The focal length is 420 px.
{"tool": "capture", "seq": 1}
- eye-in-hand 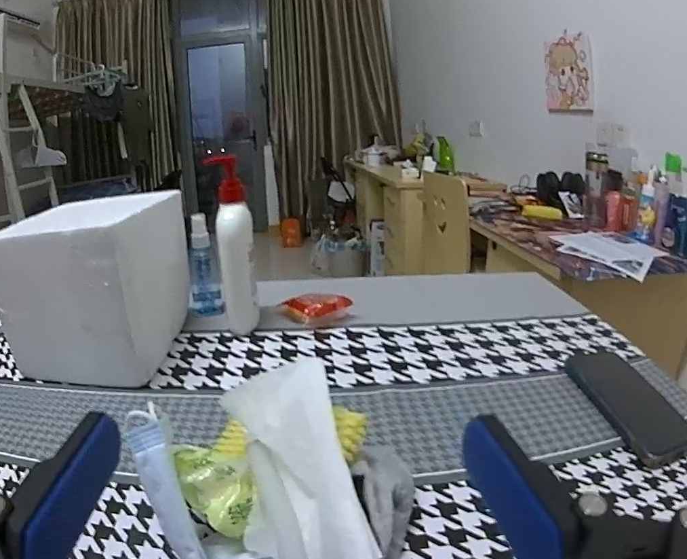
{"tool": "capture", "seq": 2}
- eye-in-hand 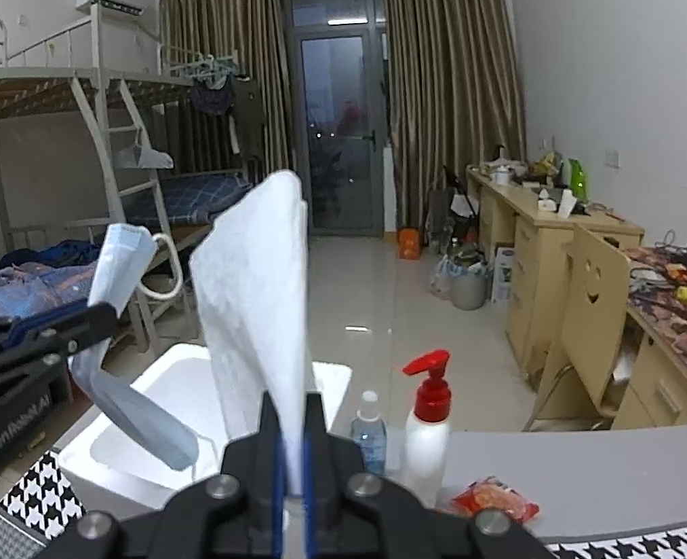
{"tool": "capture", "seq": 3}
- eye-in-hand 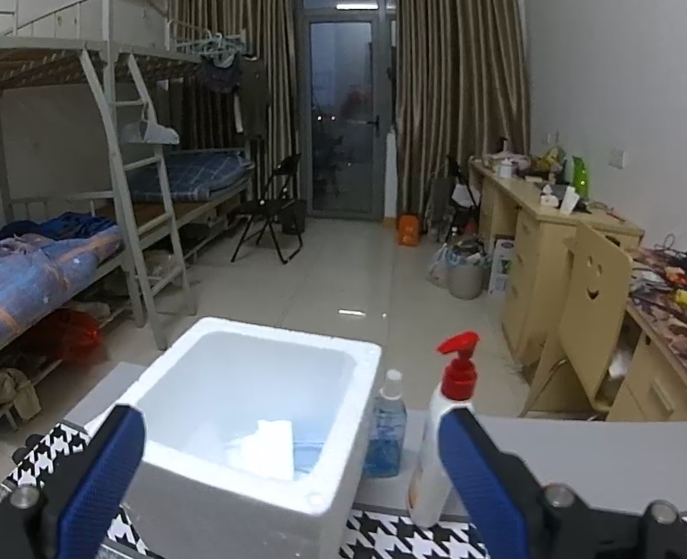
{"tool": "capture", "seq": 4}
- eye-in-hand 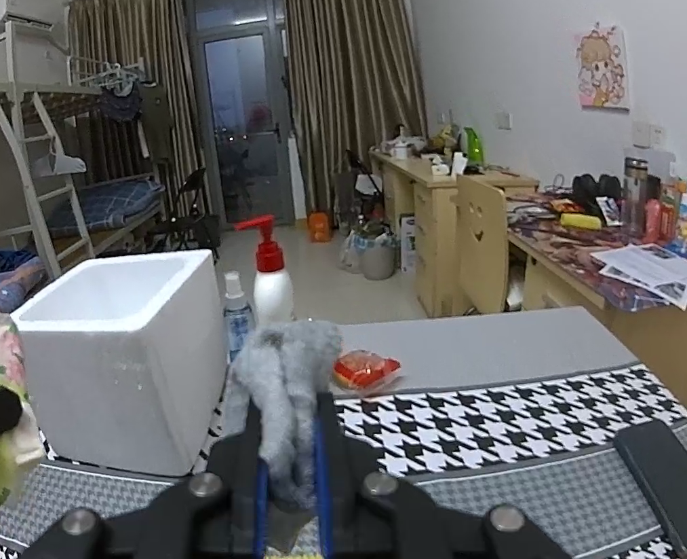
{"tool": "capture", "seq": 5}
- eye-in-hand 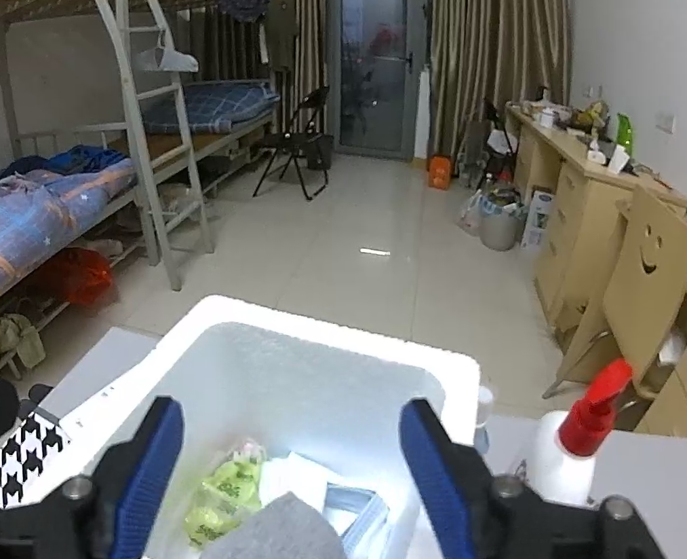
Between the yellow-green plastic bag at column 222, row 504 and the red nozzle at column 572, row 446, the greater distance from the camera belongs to the yellow-green plastic bag.
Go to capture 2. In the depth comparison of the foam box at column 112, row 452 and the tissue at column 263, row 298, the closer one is the tissue.
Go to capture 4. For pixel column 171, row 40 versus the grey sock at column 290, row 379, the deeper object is pixel column 171, row 40.
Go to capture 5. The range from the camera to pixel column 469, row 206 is 237 cm.
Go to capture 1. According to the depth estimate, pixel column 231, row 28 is 331 cm from the camera.
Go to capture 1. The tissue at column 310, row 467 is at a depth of 19 cm.
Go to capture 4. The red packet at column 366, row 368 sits 43 cm from the camera.
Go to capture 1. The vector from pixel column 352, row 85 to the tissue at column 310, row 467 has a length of 378 cm.
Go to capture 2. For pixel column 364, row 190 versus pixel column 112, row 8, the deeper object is pixel column 364, row 190.
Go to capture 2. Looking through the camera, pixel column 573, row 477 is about 37 cm away.
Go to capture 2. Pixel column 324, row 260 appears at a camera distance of 327 cm.
